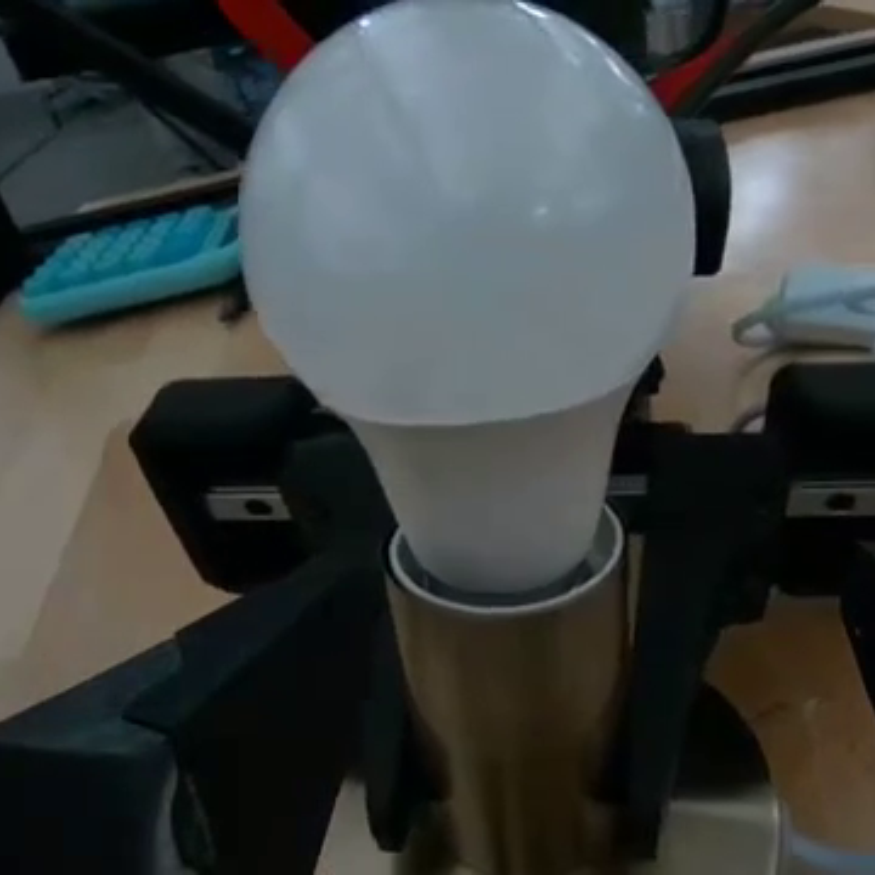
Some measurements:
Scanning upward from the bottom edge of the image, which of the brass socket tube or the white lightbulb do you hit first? the brass socket tube
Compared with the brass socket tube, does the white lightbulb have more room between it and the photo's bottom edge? yes
